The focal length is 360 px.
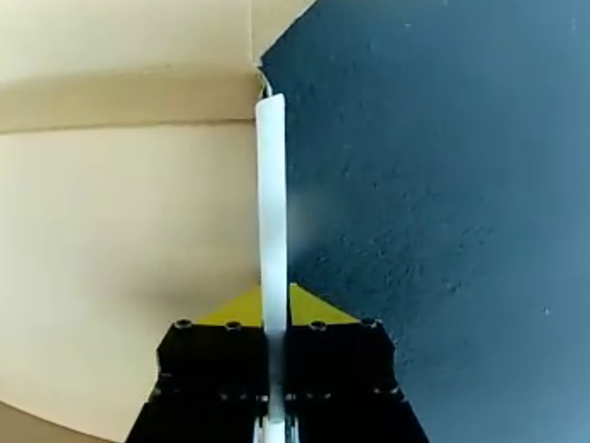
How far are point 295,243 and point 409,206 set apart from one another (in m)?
0.040

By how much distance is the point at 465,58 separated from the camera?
0.110 meters

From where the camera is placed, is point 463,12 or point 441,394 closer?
point 463,12

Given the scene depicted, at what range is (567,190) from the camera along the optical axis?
0.398 ft

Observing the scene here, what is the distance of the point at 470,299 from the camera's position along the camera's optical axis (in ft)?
0.411

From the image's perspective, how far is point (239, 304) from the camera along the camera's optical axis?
0.092m

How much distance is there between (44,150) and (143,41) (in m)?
0.053

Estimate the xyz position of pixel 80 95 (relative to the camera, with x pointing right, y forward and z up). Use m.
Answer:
(-0.071, 0.097, 0.039)

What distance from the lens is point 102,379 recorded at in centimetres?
11.9

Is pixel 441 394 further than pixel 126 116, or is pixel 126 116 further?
pixel 441 394

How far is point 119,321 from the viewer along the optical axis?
11.4 cm

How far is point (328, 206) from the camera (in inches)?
4.55

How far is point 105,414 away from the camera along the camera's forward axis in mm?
122

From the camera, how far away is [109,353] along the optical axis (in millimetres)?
117

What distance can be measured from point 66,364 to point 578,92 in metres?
0.248

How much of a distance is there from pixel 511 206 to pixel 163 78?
13.2 cm

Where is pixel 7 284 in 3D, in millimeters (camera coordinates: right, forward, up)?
(-116, 111, -32)

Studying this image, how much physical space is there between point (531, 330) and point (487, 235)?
5.8 centimetres

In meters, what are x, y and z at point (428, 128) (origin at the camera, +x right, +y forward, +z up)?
(0.046, 0.114, 0.031)

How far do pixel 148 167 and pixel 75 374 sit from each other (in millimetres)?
94
